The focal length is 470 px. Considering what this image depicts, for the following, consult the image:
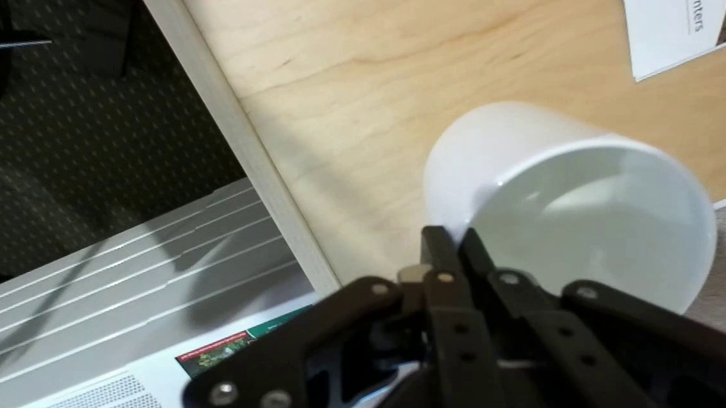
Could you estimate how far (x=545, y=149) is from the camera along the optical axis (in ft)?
0.499

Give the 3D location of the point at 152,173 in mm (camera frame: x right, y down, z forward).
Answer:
(-475, -69, 1068)

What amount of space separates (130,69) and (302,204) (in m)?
0.818

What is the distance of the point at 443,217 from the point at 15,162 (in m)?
1.176

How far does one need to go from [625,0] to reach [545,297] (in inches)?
9.53

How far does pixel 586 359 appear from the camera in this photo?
0.088 m

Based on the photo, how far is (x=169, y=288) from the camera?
610 millimetres

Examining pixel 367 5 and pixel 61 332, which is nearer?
pixel 367 5

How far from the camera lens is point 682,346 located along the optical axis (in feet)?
0.325

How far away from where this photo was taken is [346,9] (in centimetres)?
27.3

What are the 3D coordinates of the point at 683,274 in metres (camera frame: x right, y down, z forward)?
(0.123, 0.027, 0.179)

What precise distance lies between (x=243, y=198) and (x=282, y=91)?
511 millimetres

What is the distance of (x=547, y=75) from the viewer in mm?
297

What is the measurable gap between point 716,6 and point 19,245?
1359 mm

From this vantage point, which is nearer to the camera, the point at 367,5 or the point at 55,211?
the point at 367,5

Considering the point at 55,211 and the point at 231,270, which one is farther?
the point at 55,211

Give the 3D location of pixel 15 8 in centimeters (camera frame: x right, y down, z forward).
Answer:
(-66.3, -37.3, 90.6)

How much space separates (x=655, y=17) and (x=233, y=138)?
271 millimetres

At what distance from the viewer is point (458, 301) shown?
4.54 inches

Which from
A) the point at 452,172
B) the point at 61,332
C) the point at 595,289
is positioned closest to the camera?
the point at 595,289

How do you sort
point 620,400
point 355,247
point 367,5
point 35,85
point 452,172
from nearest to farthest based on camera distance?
point 620,400 → point 452,172 → point 367,5 → point 355,247 → point 35,85

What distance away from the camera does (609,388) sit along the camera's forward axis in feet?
0.255

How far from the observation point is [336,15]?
27.5cm
